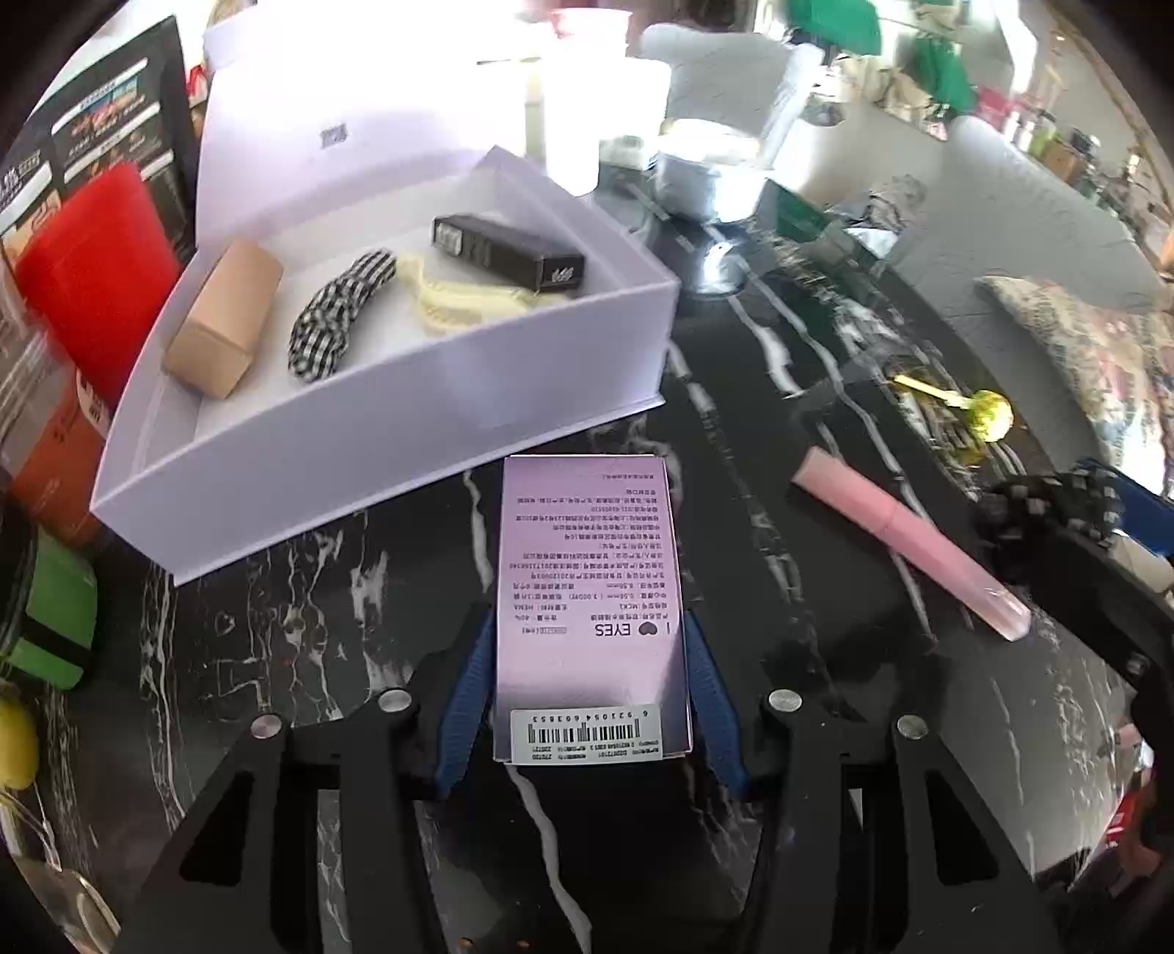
- Is the breadth of the purple carton located at (593,687) smaller than 3 centimeters? Return a boolean.
= false
